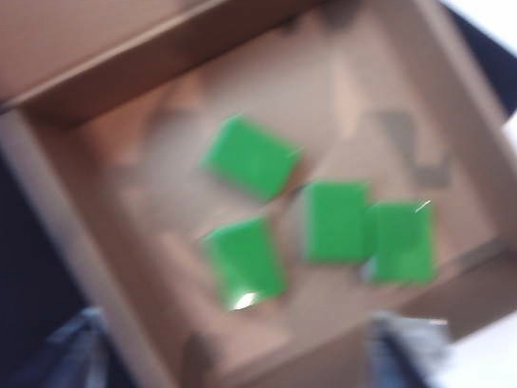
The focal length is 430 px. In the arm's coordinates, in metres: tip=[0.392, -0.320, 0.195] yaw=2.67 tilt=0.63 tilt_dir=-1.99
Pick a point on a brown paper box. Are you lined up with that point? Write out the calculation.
Brown paper box: pixel (49, 179)
Going straight down, the gripper lands at: (265, 263)
Offset right in the image: about -0.096 m
Offset up in the image: about 0.039 m
Image right, in the arm's axes = (cos(yaw), sin(yaw)) = (cos(2.67), sin(2.67)) = (-0.891, 0.454)
Image up, in the arm's axes = (-sin(yaw), cos(yaw)) = (-0.454, -0.891)
Move = offset right * image right + offset up * image up = -0.096 * (-0.891, 0.454) + 0.039 * (-0.454, -0.891) = (0.068, -0.078) m
Target = tip + move = (0.392, -0.320) + (0.068, -0.078) = (0.460, -0.398) m
Distance to move = sqrt(0.068^2 + (-0.078)^2) = 0.103 m
Lined up (within 0.02 m)? 0.103 >= 0.02, so no
